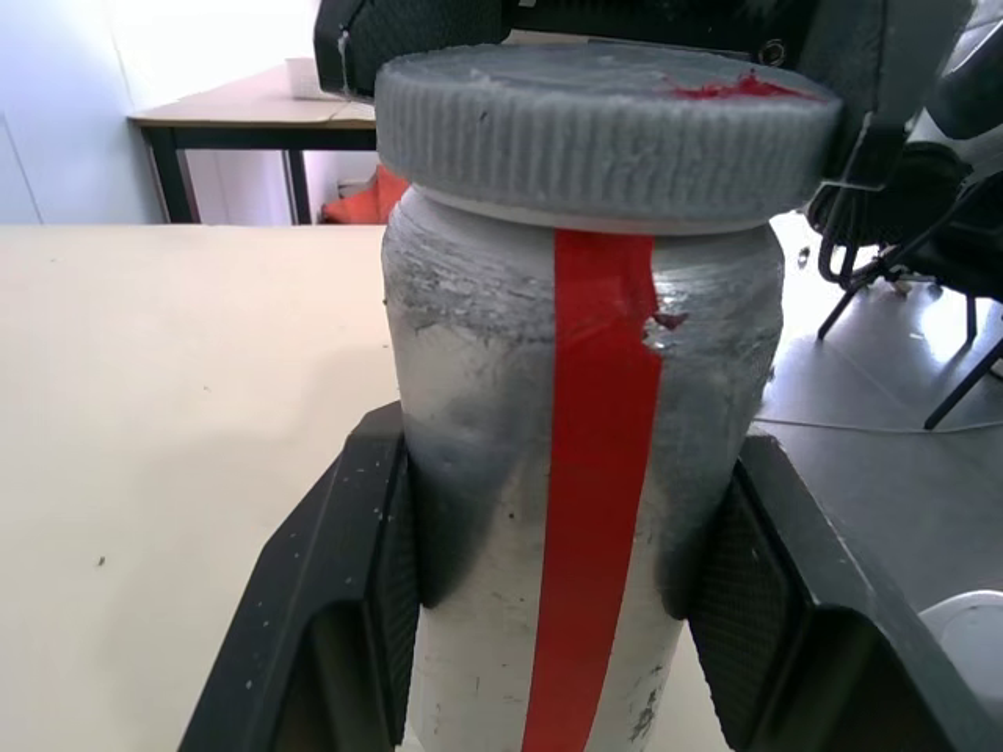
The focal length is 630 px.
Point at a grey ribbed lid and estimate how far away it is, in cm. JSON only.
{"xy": [618, 132], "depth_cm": 5.3}
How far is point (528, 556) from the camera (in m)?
0.069
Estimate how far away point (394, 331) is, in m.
0.070
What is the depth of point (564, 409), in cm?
6.0
